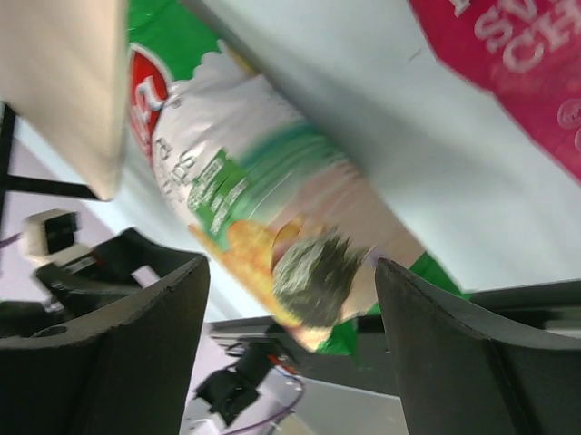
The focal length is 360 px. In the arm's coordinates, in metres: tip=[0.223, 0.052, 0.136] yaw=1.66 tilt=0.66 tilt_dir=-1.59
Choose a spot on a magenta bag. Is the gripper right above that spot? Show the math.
Magenta bag: pixel (515, 47)
Where the gripper would land: (413, 131)
Offset right in the image ≈ 0.040 m
Offset up in the image ≈ 0.073 m
Image right, in the arm's axes = (cos(yaw), sin(yaw)) = (cos(1.66), sin(1.66)) = (-0.089, 0.996)
Image up, in the arm's axes = (-sin(yaw), cos(yaw)) = (-0.996, -0.089)
Move = offset right × image right + offset up × image up = 0.040 × (-0.089, 0.996) + 0.073 × (-0.996, -0.089) = (-0.076, 0.033) m
Target = tip + move = (0.223, 0.052) + (-0.076, 0.033) = (0.147, 0.085) m
Length of the move = √((-0.076)² + 0.033²) = 0.083 m
Lined up (within 0.02 m)? 0.083 ≥ 0.02, so no
